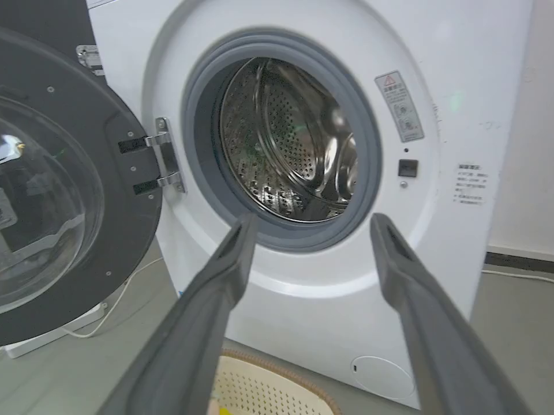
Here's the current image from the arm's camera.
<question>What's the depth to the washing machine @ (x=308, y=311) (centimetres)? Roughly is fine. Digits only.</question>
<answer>50</answer>
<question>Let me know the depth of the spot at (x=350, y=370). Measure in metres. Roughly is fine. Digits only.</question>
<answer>0.52</answer>
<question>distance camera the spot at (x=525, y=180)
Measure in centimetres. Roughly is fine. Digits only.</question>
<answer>67</answer>
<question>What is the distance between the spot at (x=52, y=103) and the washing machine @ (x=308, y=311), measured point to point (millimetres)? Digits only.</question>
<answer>499</answer>
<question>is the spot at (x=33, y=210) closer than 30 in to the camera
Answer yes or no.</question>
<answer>yes</answer>
